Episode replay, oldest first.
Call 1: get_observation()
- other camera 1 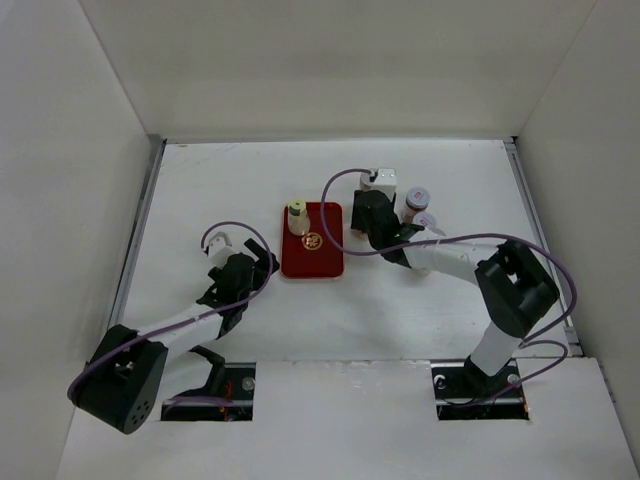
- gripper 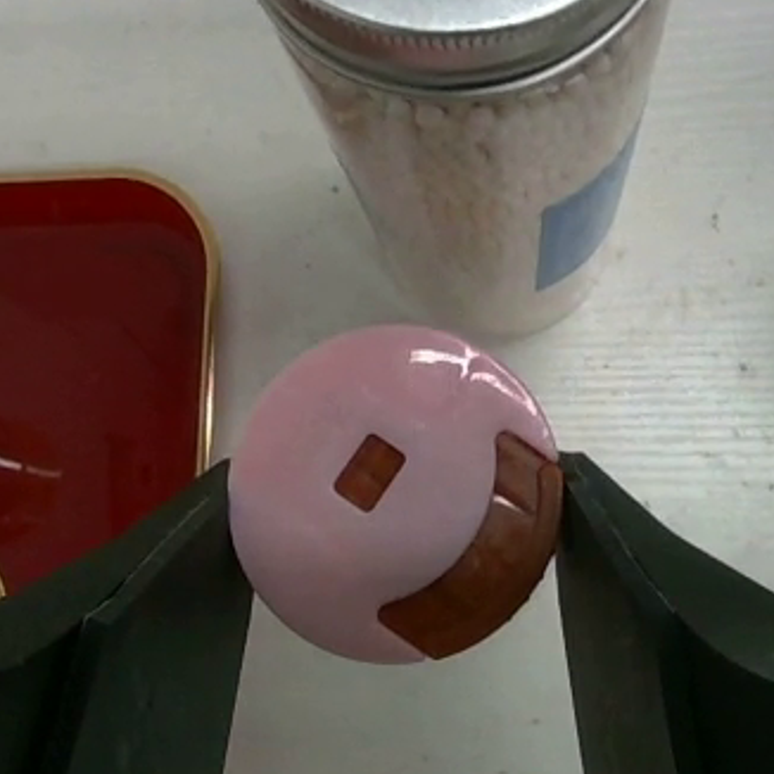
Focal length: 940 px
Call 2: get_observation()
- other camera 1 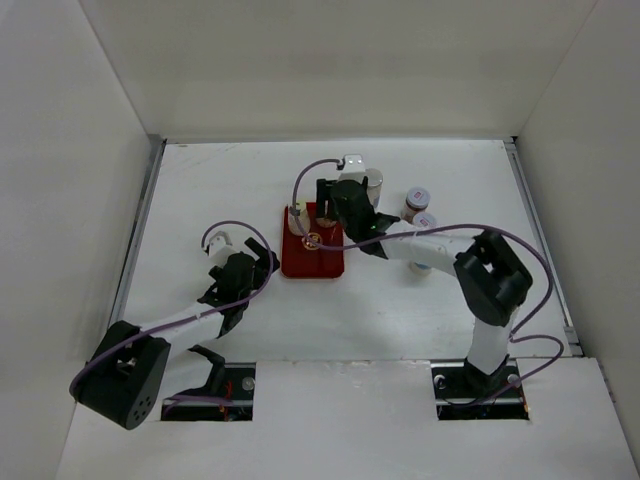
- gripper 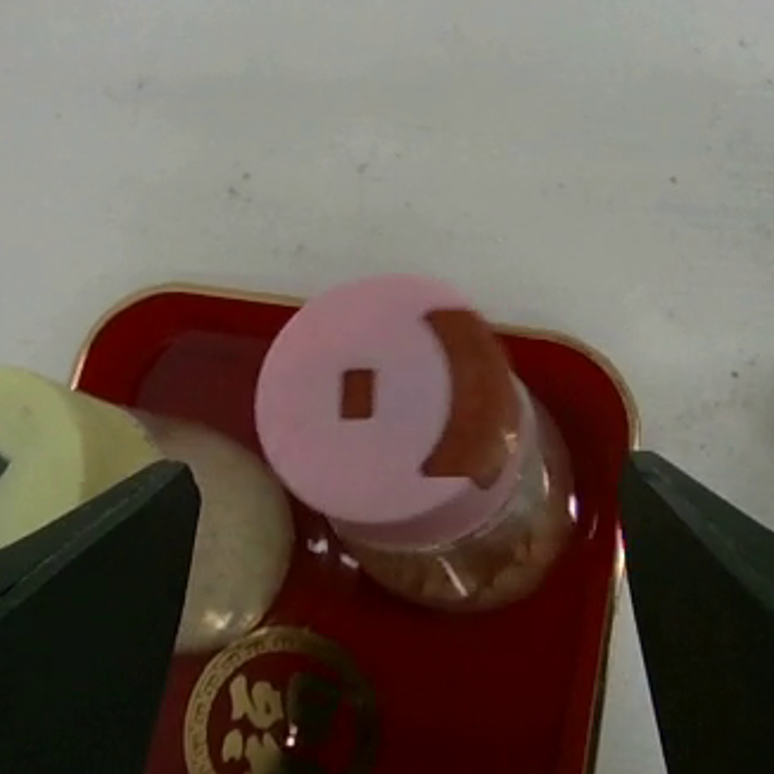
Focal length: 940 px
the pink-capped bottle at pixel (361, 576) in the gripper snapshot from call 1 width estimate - 0.044 meters
